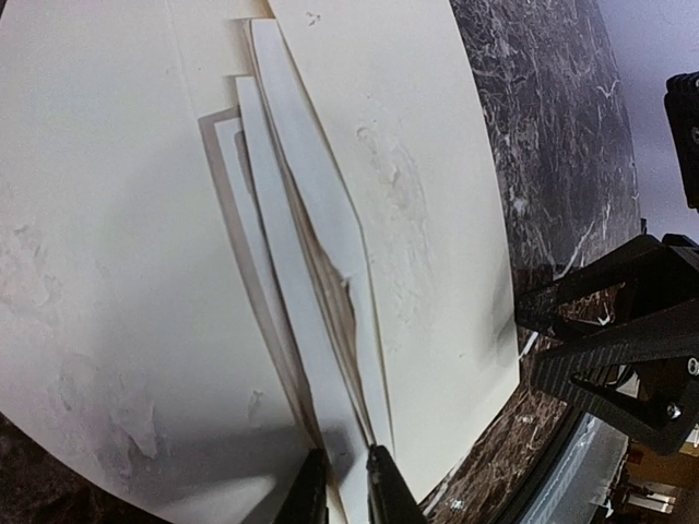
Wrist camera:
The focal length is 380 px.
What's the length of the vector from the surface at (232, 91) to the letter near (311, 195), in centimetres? 3.1
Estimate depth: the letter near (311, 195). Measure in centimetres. 8.9
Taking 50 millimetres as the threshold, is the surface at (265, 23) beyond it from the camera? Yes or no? Yes
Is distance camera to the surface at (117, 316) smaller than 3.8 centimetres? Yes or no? No
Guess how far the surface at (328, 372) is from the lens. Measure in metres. 0.094
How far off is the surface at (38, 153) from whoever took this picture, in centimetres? 5.2
